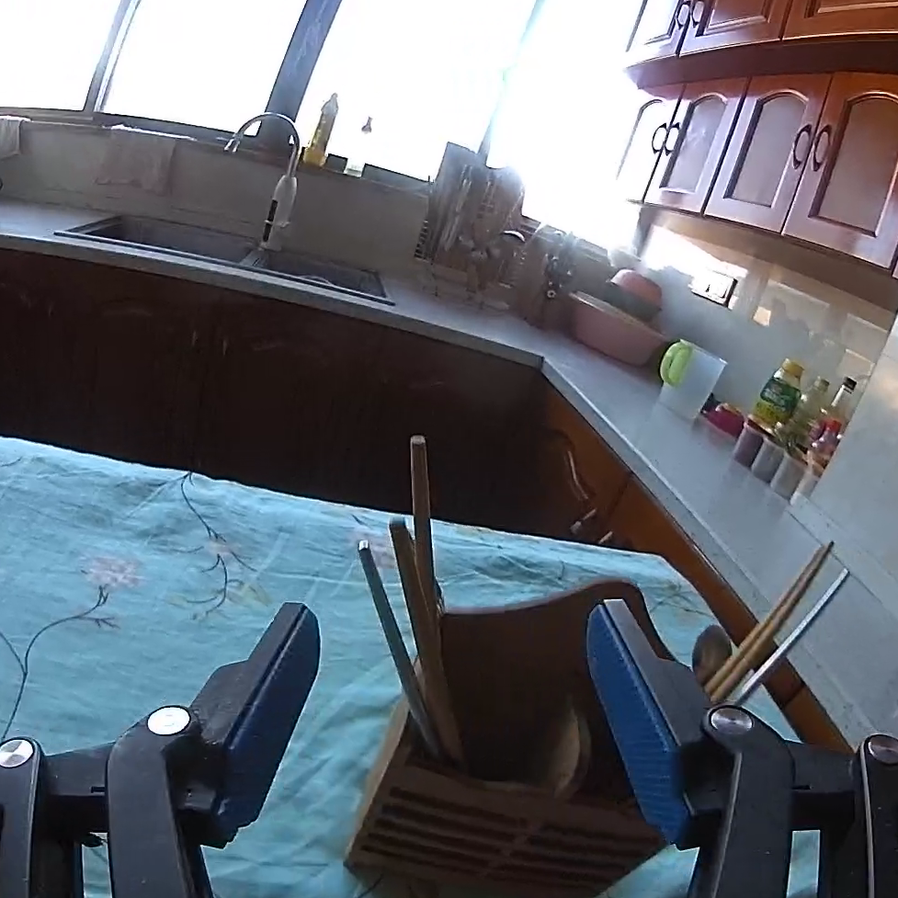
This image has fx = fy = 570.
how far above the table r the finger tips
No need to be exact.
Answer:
The tips are 21 centimetres up.
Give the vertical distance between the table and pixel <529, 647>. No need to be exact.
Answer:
Its height is 14 centimetres.
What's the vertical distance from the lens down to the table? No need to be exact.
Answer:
It's 29 centimetres up.
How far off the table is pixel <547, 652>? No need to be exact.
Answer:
It's 14 centimetres up.
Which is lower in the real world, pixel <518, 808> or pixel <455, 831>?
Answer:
Pixel <455, 831> is lower.
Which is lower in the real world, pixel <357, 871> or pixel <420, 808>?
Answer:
Pixel <357, 871> is lower.
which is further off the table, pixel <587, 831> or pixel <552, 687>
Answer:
Pixel <552, 687> is higher.
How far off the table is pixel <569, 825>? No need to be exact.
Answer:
Its height is 9 centimetres.
